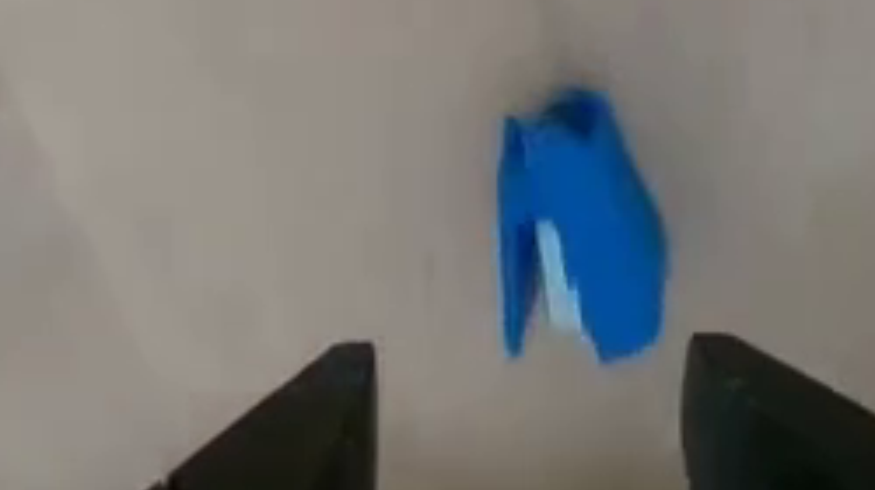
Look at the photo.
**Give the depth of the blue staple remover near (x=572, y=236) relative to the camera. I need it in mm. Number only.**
165

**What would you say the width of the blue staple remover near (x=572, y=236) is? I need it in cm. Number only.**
2.4

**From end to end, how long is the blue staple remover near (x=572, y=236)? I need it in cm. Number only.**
3.8

